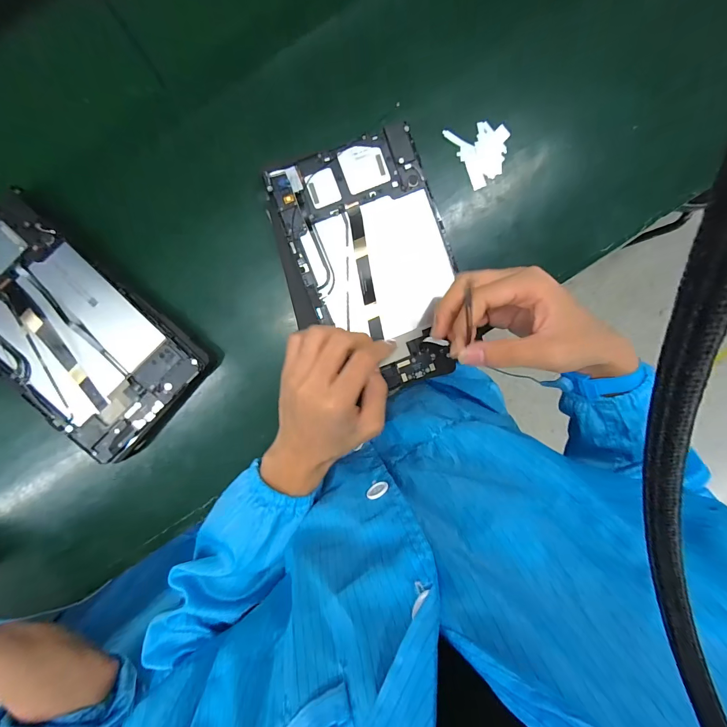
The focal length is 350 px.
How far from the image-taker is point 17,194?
0.318 metres

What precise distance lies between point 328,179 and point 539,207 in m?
0.231

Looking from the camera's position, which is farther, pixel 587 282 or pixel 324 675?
pixel 587 282

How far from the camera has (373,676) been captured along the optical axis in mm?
169

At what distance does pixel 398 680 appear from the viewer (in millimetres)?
160

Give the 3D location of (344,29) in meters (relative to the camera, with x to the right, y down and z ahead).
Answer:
(-0.020, -0.344, 0.355)

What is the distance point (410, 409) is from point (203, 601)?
10.66 inches

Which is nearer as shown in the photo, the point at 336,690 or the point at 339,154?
the point at 336,690

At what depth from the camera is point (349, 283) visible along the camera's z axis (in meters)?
0.351

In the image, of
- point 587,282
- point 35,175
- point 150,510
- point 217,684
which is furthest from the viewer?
point 587,282

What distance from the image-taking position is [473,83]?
0.355m

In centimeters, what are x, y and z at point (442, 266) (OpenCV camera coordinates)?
(8.1, -9.9, 35.3)

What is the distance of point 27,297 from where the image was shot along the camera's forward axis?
13.23 inches

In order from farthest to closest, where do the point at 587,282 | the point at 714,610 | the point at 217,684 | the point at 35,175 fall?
1. the point at 587,282
2. the point at 35,175
3. the point at 217,684
4. the point at 714,610

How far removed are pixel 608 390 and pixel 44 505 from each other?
611mm

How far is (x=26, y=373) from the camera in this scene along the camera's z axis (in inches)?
13.62

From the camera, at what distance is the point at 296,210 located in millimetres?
339

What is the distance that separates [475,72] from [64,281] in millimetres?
460

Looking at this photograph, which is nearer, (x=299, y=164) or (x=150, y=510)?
(x=299, y=164)

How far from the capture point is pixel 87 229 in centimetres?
33.3

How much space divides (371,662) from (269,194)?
370mm

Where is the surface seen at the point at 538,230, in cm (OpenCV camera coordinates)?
(19.3, -14.7, 37.9)

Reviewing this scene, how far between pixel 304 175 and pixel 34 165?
24.7 centimetres
